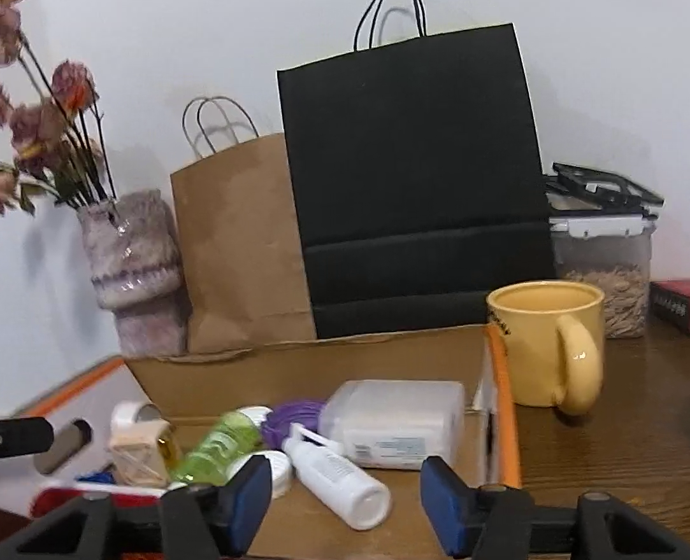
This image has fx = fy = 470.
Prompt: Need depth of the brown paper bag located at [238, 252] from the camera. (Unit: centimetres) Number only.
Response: 57.0

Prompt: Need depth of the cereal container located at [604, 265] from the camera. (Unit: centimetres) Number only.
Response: 41.2

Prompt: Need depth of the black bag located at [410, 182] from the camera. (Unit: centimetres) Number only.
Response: 45.1

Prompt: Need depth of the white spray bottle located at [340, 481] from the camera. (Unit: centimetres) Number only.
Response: 23.2

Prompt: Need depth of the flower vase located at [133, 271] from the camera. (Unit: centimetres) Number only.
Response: 58.2

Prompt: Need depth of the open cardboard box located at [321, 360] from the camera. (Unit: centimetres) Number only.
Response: 35.3

